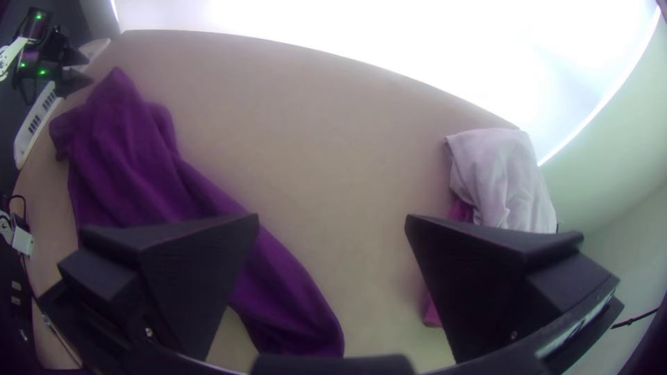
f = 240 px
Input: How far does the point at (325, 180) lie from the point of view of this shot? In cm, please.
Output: 30.5 cm.
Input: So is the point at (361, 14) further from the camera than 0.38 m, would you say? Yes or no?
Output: Yes.
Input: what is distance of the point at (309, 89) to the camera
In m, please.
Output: 0.386 m.
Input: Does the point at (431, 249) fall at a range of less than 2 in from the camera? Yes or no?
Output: No.
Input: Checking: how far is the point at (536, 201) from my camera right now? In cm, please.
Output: 23.6 cm.
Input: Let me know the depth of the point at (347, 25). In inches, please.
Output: 21.4 in.
